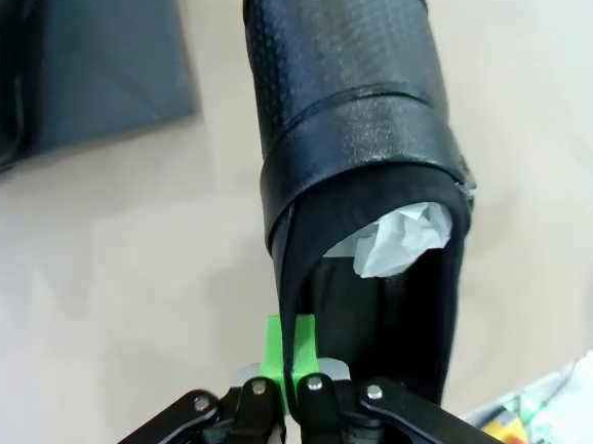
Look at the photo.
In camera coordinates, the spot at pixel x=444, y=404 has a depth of 38.5 centimetres.
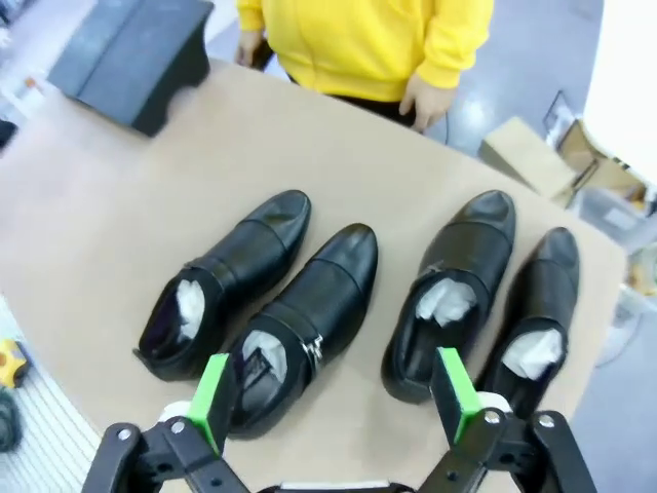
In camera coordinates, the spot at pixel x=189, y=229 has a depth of 48.9 centimetres.
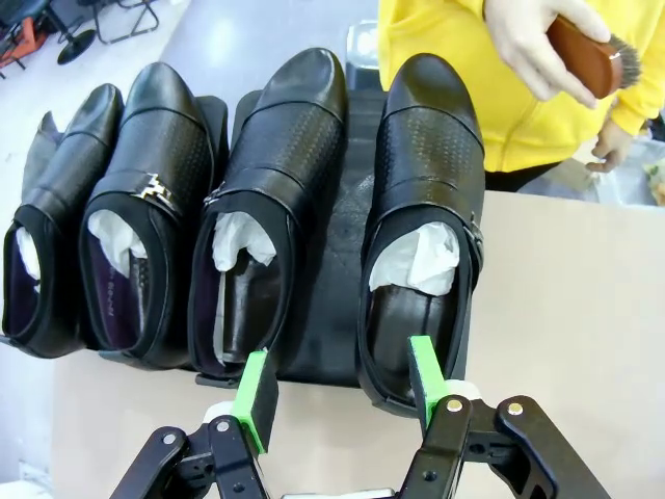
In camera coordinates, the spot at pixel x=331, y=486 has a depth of 32.4 centimetres.
